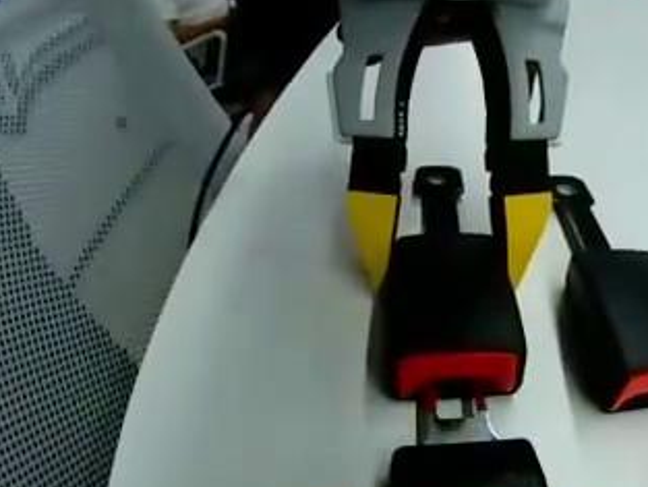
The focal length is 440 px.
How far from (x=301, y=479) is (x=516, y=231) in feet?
0.434

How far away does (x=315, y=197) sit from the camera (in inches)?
10.65

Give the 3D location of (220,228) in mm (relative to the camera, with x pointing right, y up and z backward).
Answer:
(-64, 10, -266)

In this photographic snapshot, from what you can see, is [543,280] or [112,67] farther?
[112,67]

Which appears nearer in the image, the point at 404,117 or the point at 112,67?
the point at 404,117

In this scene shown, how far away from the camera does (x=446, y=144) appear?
0.296 metres

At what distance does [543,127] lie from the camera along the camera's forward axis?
6.30 inches

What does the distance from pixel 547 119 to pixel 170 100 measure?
25.0 cm

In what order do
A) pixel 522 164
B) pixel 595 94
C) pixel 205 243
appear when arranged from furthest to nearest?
1. pixel 595 94
2. pixel 205 243
3. pixel 522 164

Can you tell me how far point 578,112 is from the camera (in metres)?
0.318

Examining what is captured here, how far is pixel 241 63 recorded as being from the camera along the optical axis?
1.730m

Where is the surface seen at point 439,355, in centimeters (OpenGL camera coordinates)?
(3.8, -3.7, -13.9)

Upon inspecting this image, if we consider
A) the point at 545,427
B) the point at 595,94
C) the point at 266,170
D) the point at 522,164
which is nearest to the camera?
the point at 545,427

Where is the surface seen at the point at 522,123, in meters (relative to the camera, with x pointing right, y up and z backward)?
(0.077, 0.051, -0.161)

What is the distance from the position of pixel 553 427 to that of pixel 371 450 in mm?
70

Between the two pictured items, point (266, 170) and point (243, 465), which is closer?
point (243, 465)

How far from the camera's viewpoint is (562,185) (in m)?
0.237

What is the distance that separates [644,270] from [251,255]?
0.198 m

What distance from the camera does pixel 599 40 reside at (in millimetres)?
489

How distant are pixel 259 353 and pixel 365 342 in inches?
1.89

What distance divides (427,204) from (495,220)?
0.066m

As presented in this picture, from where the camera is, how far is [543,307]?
0.588 feet

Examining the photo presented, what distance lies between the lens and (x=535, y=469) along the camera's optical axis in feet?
0.324
